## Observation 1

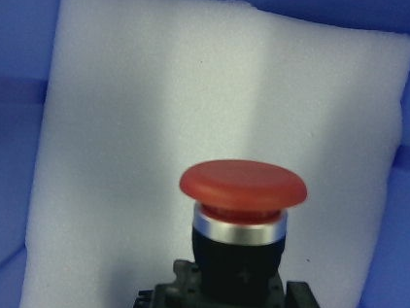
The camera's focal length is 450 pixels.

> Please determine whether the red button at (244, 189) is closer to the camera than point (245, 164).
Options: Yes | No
Yes
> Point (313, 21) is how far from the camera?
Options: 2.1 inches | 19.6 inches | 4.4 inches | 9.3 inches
9.3 inches
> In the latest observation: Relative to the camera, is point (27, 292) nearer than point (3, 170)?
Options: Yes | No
No
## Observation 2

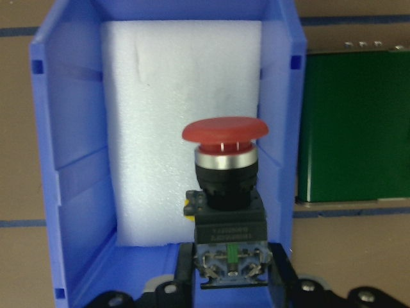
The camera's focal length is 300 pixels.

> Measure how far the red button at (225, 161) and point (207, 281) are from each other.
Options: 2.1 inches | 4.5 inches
2.1 inches
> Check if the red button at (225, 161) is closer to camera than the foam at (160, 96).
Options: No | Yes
Yes
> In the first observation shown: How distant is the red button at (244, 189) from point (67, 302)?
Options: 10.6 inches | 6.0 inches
6.0 inches
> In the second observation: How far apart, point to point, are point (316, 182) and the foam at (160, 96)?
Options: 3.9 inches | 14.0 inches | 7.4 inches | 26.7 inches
7.4 inches
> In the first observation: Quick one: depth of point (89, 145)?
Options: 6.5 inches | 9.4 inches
9.4 inches
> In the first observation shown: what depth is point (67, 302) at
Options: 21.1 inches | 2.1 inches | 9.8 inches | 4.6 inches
9.8 inches
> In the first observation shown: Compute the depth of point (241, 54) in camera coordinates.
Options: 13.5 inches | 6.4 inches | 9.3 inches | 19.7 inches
9.3 inches
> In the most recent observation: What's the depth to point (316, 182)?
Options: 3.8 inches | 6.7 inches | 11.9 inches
11.9 inches
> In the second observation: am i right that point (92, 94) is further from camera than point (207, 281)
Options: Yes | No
Yes
